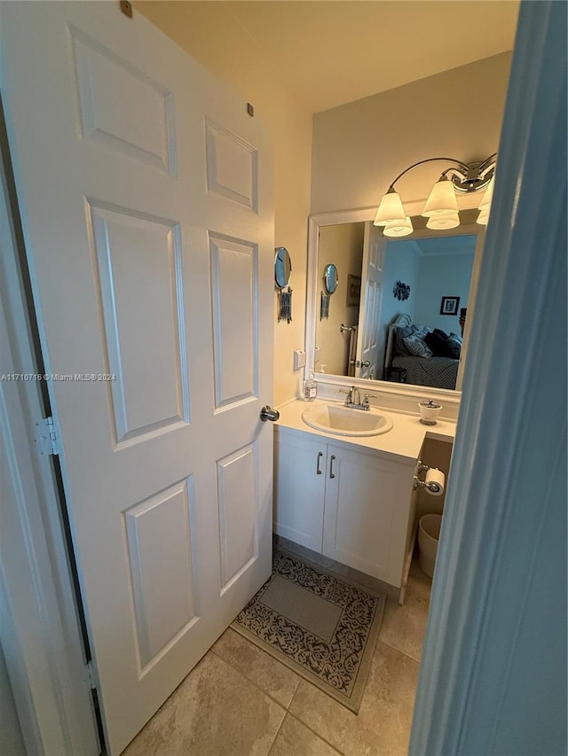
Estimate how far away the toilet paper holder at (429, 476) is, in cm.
125.2
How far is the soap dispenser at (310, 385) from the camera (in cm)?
197.2
